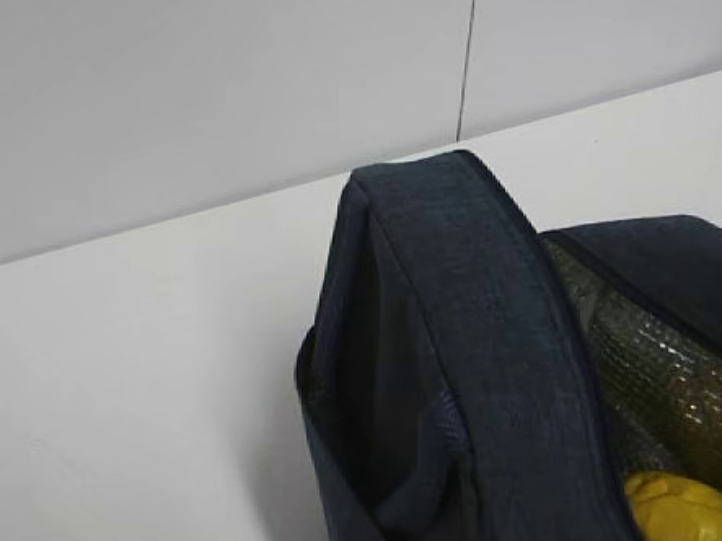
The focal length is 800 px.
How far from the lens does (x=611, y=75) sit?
0.721 m

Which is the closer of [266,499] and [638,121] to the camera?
[266,499]

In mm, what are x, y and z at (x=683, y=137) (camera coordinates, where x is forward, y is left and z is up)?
(648, -269, 111)

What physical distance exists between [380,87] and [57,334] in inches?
11.42

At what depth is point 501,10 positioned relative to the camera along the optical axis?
2.007 ft

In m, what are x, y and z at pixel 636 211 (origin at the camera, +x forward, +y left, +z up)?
(0.583, -0.205, 0.044)

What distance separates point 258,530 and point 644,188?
387 millimetres

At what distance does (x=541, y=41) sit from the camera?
2.135ft

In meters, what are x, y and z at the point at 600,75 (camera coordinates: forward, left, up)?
(0.714, -0.219, 0.178)

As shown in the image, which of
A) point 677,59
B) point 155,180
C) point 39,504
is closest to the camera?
point 39,504

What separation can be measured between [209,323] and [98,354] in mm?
61

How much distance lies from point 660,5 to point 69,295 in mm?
547

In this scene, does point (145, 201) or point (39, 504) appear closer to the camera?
point (39, 504)

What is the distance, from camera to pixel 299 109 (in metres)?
0.577

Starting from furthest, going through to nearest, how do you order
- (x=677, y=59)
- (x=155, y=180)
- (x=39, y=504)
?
1. (x=677, y=59)
2. (x=155, y=180)
3. (x=39, y=504)

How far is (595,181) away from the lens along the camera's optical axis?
23.89 inches

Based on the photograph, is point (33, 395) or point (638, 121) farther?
point (638, 121)

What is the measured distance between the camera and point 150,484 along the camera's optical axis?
406 mm

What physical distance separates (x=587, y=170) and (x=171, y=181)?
1.025ft

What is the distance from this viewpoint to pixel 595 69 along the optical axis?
70.3 cm

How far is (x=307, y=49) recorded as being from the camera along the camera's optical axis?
551 mm

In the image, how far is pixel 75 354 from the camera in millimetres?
457

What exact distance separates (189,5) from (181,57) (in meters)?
0.033
